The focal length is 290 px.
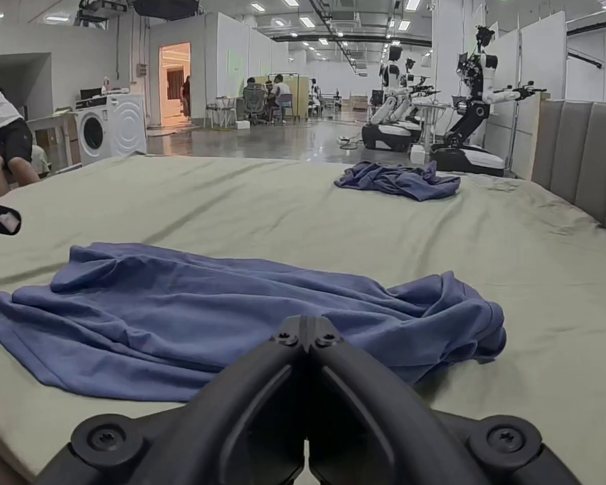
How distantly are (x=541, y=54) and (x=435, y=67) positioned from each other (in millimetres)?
3582

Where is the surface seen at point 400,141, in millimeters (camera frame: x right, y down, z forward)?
(1398, -1417, 3829)

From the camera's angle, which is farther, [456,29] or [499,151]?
[456,29]

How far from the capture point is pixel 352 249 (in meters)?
0.487

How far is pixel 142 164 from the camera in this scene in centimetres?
105.3

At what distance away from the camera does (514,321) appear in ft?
1.010

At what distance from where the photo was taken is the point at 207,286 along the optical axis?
329 mm

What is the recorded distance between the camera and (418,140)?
414.9cm

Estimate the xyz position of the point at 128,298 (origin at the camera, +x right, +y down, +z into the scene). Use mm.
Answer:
(-219, 77, 324)

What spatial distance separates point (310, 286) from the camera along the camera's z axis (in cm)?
33.0

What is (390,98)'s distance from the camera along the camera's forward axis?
364.9cm

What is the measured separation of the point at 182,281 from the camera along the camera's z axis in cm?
33.8

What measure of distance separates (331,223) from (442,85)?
605.8 cm

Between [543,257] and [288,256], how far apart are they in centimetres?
48.3

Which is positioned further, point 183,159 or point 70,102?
point 70,102

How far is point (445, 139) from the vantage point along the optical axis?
2.396m

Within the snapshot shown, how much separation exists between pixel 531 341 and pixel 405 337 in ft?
0.697

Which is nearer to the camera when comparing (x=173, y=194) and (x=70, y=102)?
(x=173, y=194)

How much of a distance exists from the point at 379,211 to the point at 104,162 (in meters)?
1.254

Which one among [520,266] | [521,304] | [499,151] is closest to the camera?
[521,304]

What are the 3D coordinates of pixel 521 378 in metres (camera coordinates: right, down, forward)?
(0.226, 0.153, 0.231)

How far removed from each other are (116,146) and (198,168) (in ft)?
7.390

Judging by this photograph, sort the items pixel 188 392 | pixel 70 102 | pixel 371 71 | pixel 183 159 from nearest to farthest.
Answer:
pixel 188 392
pixel 183 159
pixel 70 102
pixel 371 71
